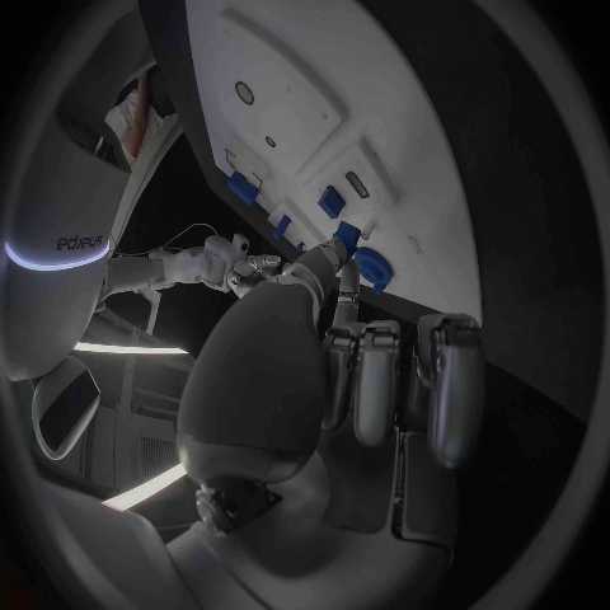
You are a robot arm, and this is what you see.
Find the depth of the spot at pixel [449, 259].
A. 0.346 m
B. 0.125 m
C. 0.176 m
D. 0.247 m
B.
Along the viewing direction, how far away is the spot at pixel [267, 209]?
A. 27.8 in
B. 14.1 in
B.
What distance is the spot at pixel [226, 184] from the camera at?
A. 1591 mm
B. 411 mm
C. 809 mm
B.
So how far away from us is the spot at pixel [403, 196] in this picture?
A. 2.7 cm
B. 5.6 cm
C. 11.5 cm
C.
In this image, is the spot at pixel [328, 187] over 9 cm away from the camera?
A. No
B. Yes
B.
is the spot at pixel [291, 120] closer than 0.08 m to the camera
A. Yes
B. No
B.
